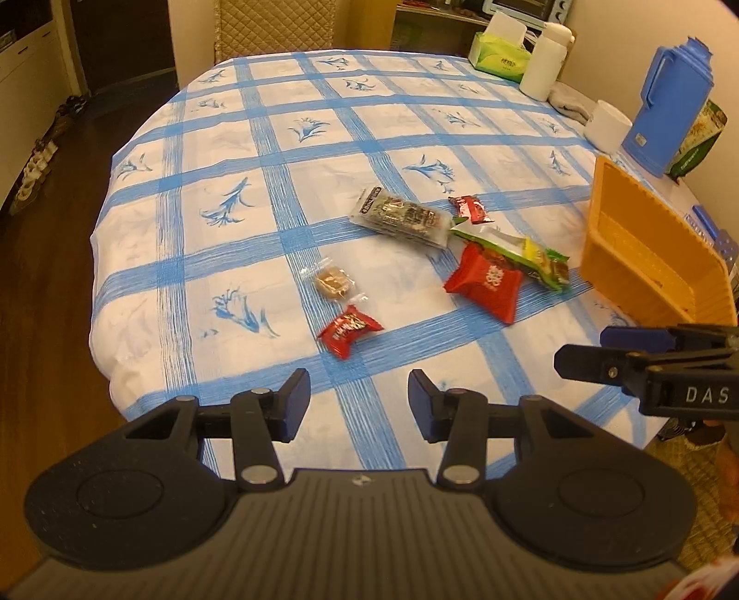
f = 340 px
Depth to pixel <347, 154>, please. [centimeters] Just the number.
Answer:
36.0
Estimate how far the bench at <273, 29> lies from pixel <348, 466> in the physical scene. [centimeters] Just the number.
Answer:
128.3
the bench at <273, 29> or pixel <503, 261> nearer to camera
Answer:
pixel <503, 261>
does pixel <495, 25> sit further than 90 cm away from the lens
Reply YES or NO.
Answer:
NO
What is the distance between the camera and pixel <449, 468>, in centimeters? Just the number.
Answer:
6.1
